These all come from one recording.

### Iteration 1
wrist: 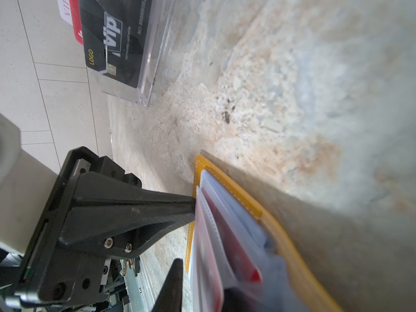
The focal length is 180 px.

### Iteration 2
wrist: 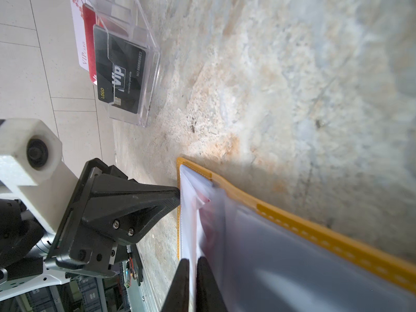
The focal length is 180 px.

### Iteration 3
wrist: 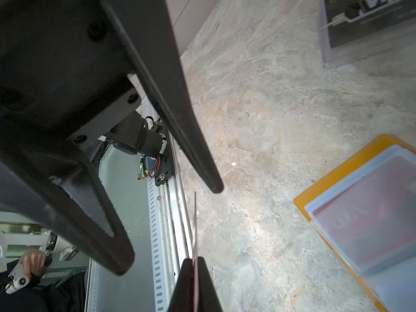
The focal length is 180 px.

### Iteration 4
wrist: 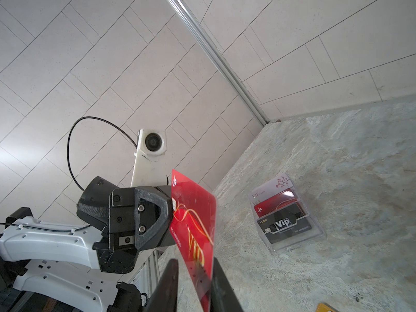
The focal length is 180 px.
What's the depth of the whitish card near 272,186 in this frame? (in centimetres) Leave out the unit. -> 41.5
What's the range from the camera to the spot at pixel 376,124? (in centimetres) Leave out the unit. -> 43.0
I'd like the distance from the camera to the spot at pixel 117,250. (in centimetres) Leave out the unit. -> 19.2
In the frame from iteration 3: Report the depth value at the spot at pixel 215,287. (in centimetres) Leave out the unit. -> 25.8
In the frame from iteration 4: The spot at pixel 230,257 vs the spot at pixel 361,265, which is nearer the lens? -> spot at pixel 361,265
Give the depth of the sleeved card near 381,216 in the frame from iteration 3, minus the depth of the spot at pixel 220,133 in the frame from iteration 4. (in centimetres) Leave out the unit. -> -63.6
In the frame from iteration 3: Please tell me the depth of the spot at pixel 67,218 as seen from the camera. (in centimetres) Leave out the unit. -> 5.5
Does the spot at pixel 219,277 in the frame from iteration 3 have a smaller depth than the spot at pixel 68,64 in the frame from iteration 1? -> Yep
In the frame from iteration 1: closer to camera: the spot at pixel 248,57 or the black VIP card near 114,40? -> spot at pixel 248,57
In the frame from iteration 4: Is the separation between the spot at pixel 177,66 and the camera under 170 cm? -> Yep
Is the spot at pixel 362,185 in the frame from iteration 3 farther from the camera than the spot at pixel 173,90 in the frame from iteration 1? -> Yep
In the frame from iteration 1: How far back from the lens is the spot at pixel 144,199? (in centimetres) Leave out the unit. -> 10.5
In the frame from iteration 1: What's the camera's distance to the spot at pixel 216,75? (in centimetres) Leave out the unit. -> 9.6
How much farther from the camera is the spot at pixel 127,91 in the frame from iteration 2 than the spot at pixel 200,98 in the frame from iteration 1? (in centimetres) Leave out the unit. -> 11.2
